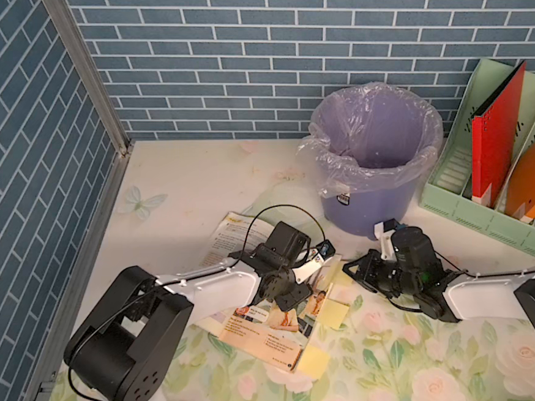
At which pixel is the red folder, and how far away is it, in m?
(496, 126), 0.904 m
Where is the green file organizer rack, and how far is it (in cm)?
(519, 157), 114.9 cm
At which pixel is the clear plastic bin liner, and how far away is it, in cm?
(363, 134), 102.3 cm
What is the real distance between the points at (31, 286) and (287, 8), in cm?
76.2
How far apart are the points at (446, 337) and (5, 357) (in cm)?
81.7
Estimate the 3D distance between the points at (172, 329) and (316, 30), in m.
0.742
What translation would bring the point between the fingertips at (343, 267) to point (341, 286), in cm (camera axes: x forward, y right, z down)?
-0.3, -0.4, 4.0
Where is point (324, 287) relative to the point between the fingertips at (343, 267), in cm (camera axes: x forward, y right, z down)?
0.9, -3.9, 4.4
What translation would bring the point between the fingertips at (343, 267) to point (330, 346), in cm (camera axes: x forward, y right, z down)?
-5.5, -2.8, 14.5
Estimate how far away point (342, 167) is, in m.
0.813
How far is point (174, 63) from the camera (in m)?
1.082
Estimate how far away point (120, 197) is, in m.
1.111
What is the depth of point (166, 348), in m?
0.476
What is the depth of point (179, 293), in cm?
50.9
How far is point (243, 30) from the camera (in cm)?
101.2
